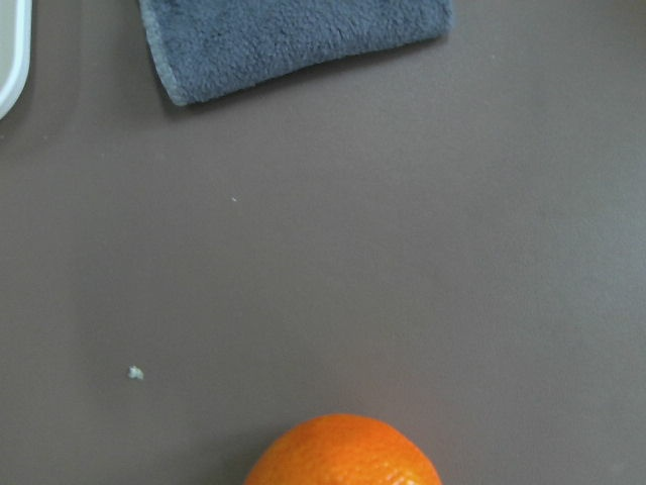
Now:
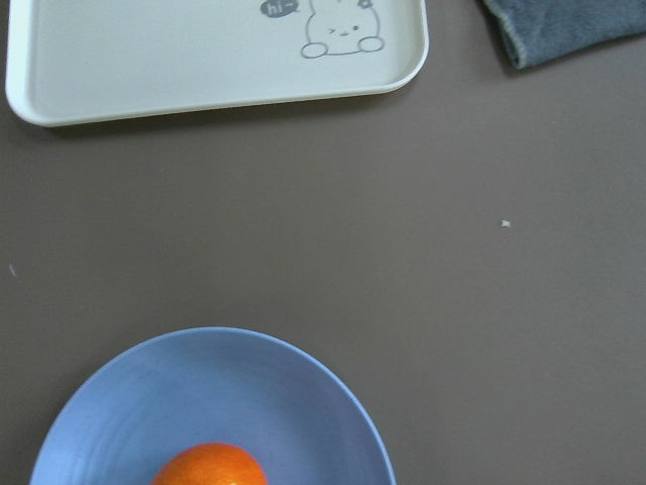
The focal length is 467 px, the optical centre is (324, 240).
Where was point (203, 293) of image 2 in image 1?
out of view
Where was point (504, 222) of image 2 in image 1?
[133, 371]
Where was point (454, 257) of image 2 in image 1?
[47, 427]
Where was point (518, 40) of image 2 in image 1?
[161, 60]
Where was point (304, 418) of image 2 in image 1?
out of view
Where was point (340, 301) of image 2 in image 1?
out of view
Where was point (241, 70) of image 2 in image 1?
out of view
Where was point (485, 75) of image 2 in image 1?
[131, 114]
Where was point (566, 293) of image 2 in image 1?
out of view
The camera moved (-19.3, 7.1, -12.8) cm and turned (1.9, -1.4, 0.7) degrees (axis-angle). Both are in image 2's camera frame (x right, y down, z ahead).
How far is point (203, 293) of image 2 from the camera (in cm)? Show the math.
In image 1: out of view, so can't triangulate
Estimated depth ≈ 32.2 cm
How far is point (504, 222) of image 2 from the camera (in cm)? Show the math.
In image 1: (133, 371)
Lens distortion: small
With the camera's turn undone = (133, 371) rotated by (-1.9, 1.4, -0.7) degrees = (146, 389)
Disparity in x = 146 - 504 = -358 px
Pixels from centre = 146 - 324 = -178 px
Depth = (focal length × move right - pixels from centre × move ahead) / disparity = (467 × (-19.3) - (-178) × (-12.8)) / (-358) = (-9013.1 - 2278.4) / (-358) = -11291.5 / (-358) = 31.5 cm
